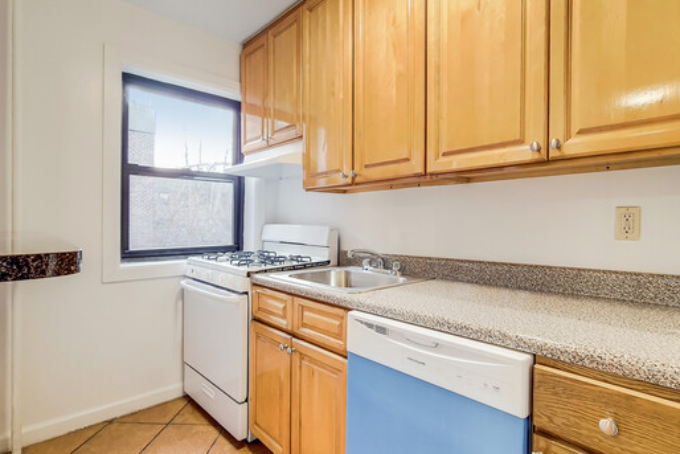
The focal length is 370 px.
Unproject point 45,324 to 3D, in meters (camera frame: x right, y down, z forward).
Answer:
(-1.54, 0.52, 2.01)

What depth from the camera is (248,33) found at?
2542mm

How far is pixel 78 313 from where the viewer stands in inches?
82.7

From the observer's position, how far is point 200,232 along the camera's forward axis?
2.70m

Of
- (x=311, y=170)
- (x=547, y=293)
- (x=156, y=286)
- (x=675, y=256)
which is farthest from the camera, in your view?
(x=156, y=286)

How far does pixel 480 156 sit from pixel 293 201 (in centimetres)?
163

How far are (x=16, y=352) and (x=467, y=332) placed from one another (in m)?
2.15

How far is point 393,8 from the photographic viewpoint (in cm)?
157

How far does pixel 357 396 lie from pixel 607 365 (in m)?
0.78

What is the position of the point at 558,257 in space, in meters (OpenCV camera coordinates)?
(0.86, 0.12, 1.40)

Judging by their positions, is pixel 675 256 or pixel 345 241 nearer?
pixel 675 256

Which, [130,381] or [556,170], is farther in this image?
[130,381]

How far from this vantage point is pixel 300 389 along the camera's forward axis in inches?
61.0

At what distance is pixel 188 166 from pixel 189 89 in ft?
1.71

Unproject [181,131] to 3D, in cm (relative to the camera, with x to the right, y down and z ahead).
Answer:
(-109, -66, 262)

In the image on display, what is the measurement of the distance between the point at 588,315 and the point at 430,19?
1204 mm

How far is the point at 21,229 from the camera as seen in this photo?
189 cm

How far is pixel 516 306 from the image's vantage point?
118 centimetres

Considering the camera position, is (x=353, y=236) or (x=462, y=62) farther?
(x=353, y=236)

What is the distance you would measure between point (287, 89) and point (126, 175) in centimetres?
114

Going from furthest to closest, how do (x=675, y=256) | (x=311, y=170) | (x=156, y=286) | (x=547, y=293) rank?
1. (x=156, y=286)
2. (x=311, y=170)
3. (x=547, y=293)
4. (x=675, y=256)

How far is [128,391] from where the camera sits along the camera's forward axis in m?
2.25

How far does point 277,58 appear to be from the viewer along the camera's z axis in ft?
7.54
